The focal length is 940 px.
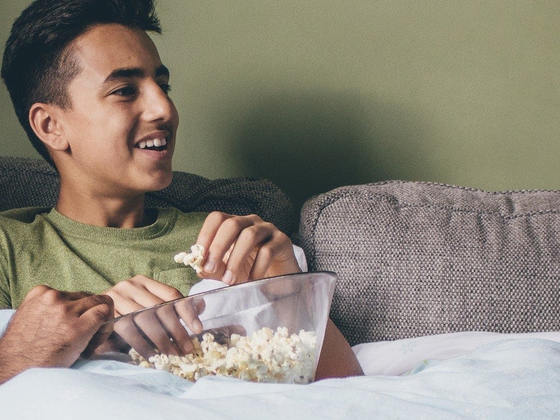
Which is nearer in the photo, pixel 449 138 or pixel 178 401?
pixel 178 401

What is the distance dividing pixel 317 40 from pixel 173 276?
71cm

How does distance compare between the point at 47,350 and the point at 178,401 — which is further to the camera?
the point at 47,350

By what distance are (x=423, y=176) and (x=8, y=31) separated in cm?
91

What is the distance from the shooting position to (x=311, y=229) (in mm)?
1677

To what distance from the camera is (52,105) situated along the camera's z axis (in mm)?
1677

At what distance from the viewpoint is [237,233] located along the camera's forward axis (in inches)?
56.5

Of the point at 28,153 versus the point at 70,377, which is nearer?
the point at 70,377

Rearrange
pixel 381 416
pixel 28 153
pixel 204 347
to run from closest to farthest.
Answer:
pixel 381 416 → pixel 204 347 → pixel 28 153

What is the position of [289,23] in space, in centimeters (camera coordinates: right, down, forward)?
(1, -38, 202)

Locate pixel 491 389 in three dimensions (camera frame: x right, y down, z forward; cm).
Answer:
(18, 16, 86)

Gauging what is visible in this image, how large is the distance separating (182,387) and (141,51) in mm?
884

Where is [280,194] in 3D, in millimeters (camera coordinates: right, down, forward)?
(-3, -27, 1764)

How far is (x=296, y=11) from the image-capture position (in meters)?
2.02

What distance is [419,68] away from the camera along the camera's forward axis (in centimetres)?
204

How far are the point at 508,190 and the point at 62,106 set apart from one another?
0.93 metres

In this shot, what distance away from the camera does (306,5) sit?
2022 mm

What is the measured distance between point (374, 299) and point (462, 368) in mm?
671

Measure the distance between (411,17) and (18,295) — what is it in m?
1.04

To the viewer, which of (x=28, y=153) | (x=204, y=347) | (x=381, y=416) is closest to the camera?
(x=381, y=416)

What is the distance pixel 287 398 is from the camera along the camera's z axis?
2.70 feet

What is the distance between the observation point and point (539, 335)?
149cm

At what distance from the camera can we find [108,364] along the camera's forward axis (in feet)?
3.40
